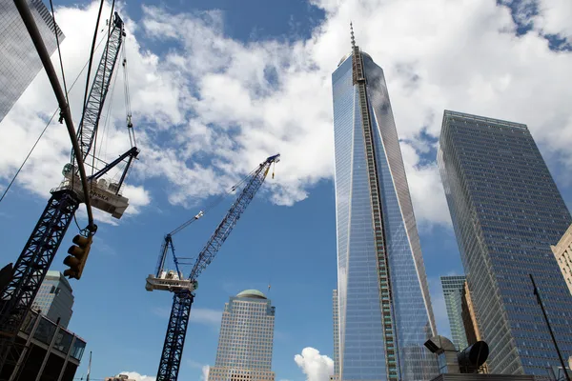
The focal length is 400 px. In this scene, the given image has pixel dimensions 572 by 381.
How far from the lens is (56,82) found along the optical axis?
9.57m

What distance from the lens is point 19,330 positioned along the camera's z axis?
62.3 metres

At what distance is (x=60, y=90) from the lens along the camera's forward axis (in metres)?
9.81

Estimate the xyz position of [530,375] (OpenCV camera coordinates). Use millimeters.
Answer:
(25012, 18967, 41281)

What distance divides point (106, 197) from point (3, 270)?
6304 centimetres

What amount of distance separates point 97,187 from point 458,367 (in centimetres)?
6035

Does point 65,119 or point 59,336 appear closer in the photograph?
point 65,119

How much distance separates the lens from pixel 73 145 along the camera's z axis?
10.8m

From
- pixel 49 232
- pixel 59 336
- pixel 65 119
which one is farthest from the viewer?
pixel 59 336

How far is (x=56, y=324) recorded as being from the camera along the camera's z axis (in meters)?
76.4

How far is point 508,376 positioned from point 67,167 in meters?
69.1

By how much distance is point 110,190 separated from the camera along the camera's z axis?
69.9 m

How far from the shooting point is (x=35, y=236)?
62.2m

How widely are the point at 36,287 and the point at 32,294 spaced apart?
3.80 feet

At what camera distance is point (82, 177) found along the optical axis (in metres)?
11.8

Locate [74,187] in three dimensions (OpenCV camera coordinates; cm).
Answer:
(-3411, -54, 6519)

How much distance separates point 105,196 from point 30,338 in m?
26.3

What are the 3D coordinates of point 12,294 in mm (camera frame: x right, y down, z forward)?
(-38766, 14816, 57281)

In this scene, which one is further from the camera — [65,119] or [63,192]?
[63,192]

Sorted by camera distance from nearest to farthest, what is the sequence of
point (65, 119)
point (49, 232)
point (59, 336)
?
1. point (65, 119)
2. point (49, 232)
3. point (59, 336)

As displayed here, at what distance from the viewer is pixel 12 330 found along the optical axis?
55.9 metres

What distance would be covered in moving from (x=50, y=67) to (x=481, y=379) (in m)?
45.2
